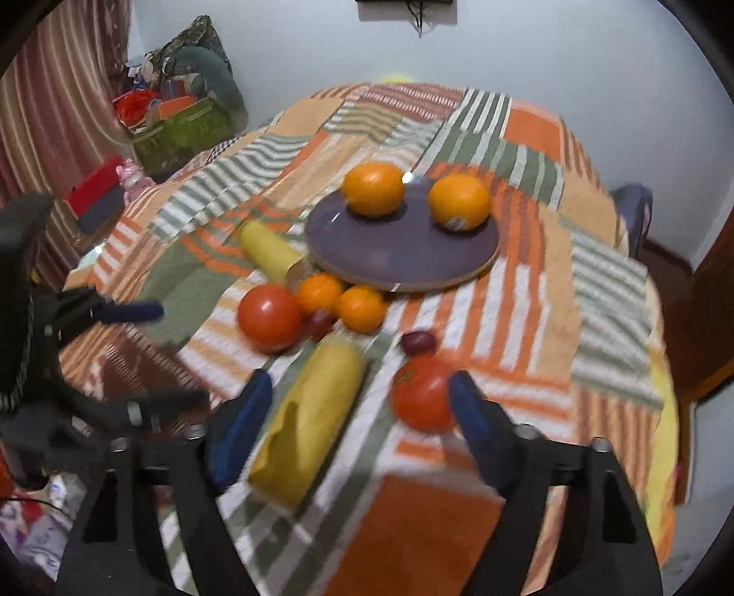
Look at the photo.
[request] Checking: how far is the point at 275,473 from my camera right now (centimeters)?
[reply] 11.8 centimeters
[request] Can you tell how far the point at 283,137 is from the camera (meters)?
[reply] 0.442 meters
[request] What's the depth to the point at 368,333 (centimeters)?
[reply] 20.7 centimeters
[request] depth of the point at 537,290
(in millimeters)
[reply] 215 millimeters
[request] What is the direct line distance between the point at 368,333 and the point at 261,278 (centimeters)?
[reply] 11.8 centimeters
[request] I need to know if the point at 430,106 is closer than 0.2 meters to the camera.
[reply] Nope
